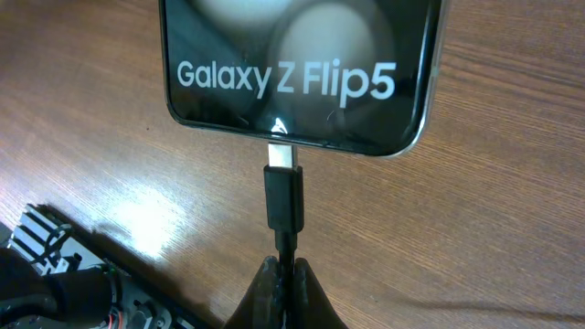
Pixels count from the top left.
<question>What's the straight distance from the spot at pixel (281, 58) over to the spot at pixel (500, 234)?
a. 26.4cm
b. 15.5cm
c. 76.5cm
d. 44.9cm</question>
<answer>a. 26.4cm</answer>
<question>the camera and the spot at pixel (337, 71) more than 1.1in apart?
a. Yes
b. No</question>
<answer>a. Yes</answer>
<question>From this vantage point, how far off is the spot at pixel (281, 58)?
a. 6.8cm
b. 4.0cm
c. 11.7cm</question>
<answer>a. 6.8cm</answer>
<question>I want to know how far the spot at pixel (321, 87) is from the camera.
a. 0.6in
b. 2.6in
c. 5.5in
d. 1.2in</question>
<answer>b. 2.6in</answer>
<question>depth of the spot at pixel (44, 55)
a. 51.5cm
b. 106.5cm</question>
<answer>a. 51.5cm</answer>
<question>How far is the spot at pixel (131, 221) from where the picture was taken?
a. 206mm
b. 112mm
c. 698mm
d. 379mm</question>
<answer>d. 379mm</answer>
